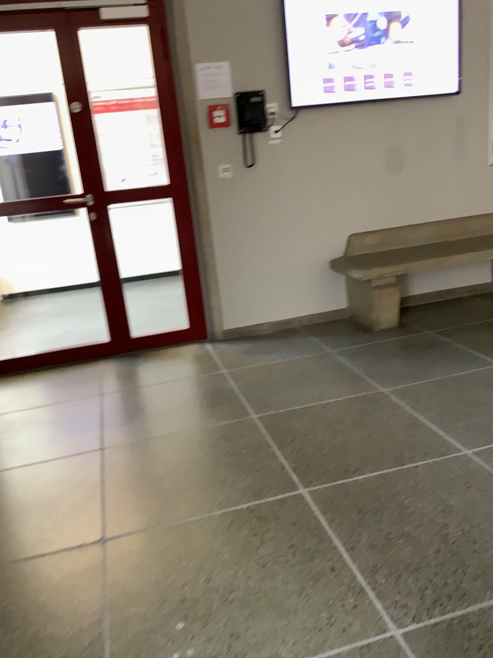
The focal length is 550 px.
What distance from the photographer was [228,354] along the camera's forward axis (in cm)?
360

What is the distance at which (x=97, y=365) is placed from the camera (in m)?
3.63

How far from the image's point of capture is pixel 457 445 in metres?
2.22

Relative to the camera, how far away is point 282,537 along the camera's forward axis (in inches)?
70.7

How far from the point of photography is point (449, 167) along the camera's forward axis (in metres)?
4.06

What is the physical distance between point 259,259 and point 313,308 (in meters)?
0.56

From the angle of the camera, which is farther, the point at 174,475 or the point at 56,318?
the point at 56,318

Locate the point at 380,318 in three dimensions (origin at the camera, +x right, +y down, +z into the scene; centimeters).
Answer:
(90, -2, 369)

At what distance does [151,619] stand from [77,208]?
8.72ft

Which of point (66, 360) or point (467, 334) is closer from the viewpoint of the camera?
point (467, 334)

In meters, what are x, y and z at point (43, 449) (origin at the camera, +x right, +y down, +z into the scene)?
(-0.94, 0.59, 2.55)

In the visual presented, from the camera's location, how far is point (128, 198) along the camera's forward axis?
11.8ft

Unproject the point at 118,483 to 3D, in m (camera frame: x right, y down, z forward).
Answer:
(-0.51, 0.64, 2.19)

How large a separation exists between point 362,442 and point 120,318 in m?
2.03

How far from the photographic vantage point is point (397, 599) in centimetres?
150

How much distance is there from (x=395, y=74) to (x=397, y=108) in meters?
0.22

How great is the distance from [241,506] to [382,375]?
1.34m

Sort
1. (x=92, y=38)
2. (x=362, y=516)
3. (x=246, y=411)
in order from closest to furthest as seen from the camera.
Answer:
(x=362, y=516) → (x=246, y=411) → (x=92, y=38)

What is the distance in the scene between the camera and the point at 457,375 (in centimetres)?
287

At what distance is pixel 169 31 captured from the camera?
3.37m

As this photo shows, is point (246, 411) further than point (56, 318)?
No

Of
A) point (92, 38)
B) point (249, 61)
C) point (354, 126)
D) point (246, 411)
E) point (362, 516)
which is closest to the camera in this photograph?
point (362, 516)

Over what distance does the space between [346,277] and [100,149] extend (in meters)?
1.82
